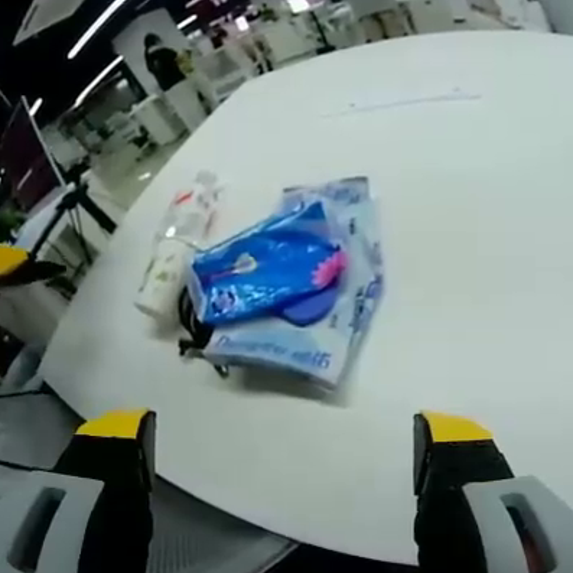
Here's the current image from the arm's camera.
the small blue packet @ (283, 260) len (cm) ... 13
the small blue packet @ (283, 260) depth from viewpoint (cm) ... 27
